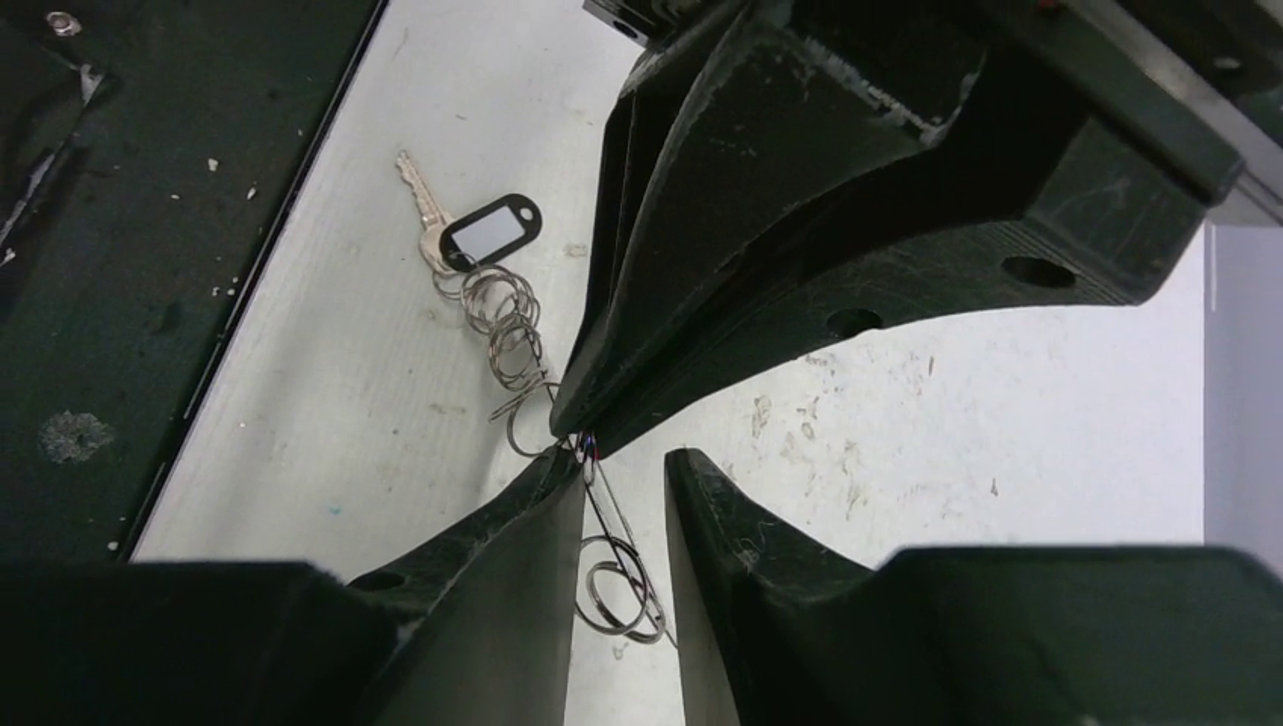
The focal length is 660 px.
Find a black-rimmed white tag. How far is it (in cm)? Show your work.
Position in the image: (497, 230)
Endpoints: (443, 258), (537, 209)
Apparent size = sqrt((537 - 443)**2 + (258 - 209)**2) = 106 px
True size ~ 4.6 cm
Depth = focal length * true size / apparent size = 660 * 4.6 / 106 = 28.6 cm
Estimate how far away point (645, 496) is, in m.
0.290
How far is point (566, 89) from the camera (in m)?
0.293
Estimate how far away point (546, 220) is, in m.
0.282
